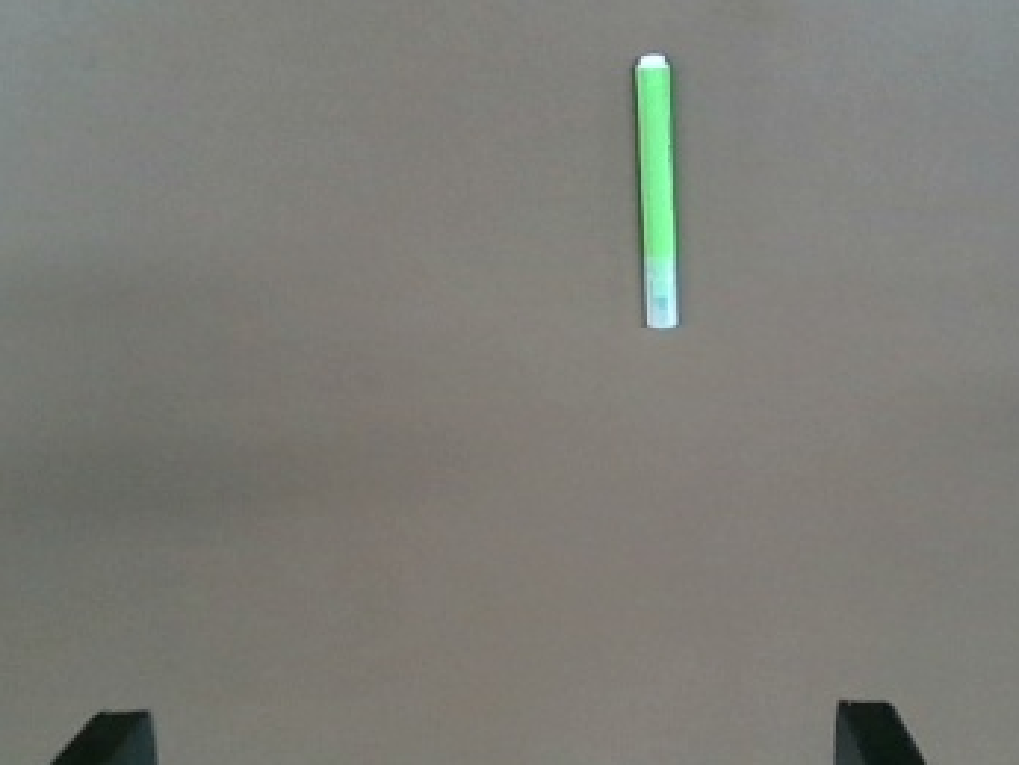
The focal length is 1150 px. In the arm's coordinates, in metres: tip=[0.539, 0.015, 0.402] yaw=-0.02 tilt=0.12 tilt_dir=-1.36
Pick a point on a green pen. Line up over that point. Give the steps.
Green pen: at (654, 72)
Spot straight below the gripper: (528, 248)
Error right in the picture ≈ 0.061 m
Error up in the picture ≈ 0.085 m
Picture right, in the arm's axes = (cos(yaw), sin(yaw)) = (cos(-0.02), sin(-0.02)) = (1.000, -0.020)
Picture up, in the arm's axes = (-sin(yaw), cos(yaw)) = (0.020, 1.000)
Move = error right · picture right + error up · picture up = 0.061 · (1.000, -0.020) + 0.085 · (0.020, 1.000) = (0.063, 0.084) m
Target = tip + move = (0.539, 0.015) + (0.063, 0.084) = (0.602, 0.099) m
Distance to move = √(0.063² + 0.084²) = 0.105 m
Lined up to begin with (within 0.02 m)? 0.105 ≥ 0.02, so no
